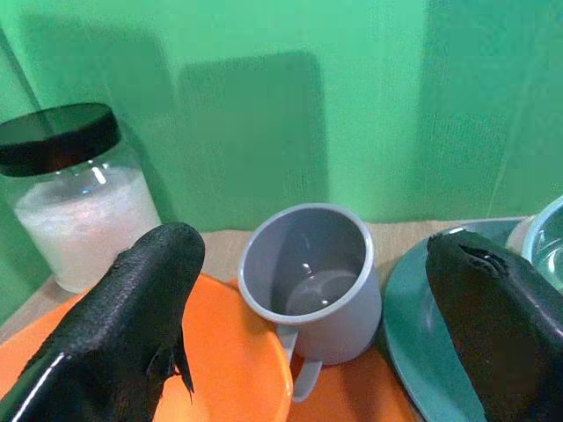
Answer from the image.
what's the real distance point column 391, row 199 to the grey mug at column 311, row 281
14 centimetres.
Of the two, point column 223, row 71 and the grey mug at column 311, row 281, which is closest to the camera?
The grey mug at column 311, row 281.
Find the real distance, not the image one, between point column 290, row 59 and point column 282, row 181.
11 centimetres.
